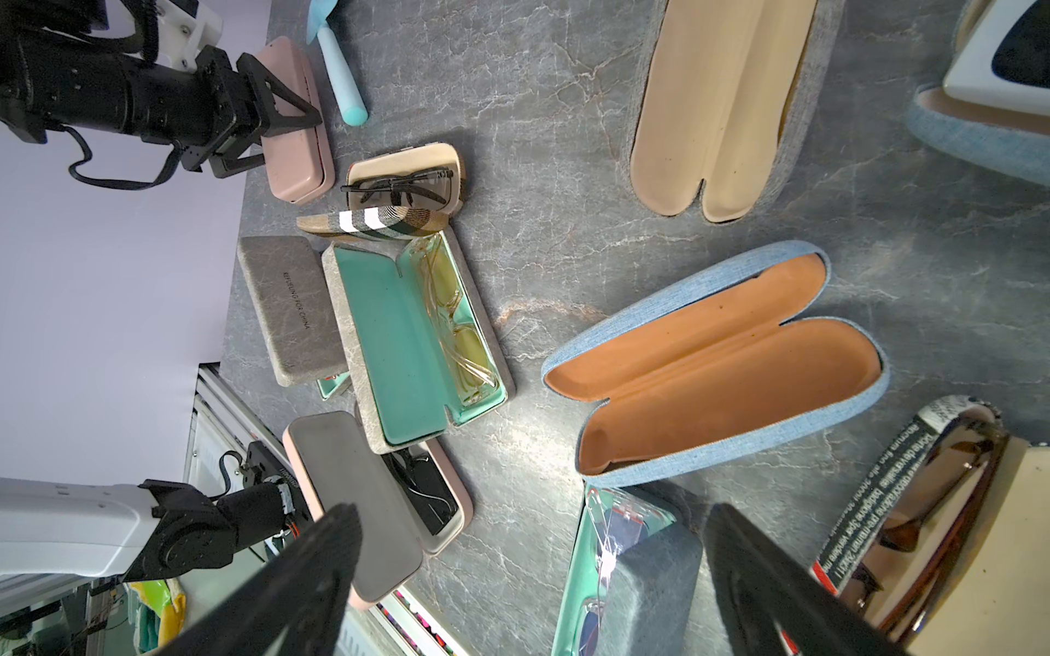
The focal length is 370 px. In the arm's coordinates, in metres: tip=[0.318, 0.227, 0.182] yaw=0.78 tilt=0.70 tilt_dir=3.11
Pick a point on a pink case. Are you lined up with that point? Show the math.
Pink case: at (301, 169)
Going straight down, the gripper lands at: (652, 413)
Error right in the image ≈ -0.348 m
Error up in the image ≈ 0.200 m
Image right, in the arm's axes = (cos(yaw), sin(yaw)) = (cos(0.78), sin(0.78)) = (0.711, 0.703)
Image up, in the arm's axes = (-sin(yaw), cos(yaw)) = (-0.703, 0.711)
Move = error right × image right + error up × image up = -0.348 × (0.711, 0.703) + 0.200 × (-0.703, 0.711) = (-0.388, -0.102) m
New position = tip + move = (0.318, 0.227) + (-0.388, -0.102) = (-0.070, 0.125) m
Length of the move = √((-0.388)² + (-0.102)²) = 0.401 m
Lined up (within 0.02 m)? 0.401 ≥ 0.02, so no
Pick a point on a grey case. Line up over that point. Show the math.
Grey case: at (279, 261)
Going straight down, the gripper lands at: (652, 413)
Error right in the image ≈ -0.363 m
Error up in the image ≈ 0.110 m
Image right, in the arm's axes = (cos(yaw), sin(yaw)) = (cos(0.78), sin(0.78)) = (0.711, 0.703)
Image up, in the arm's axes = (-sin(yaw), cos(yaw)) = (-0.703, 0.711)
Move = error right × image right + error up × image up = -0.363 × (0.711, 0.703) + 0.110 × (-0.703, 0.711) = (-0.335, -0.177) m
New position = tip + move = (0.318, 0.227) + (-0.335, -0.177) = (-0.017, 0.050) m
Length of the move = √((-0.335)² + (-0.177)²) = 0.379 m
Lined up before the move (within 0.02 m)? 0.379 ≥ 0.02, so no
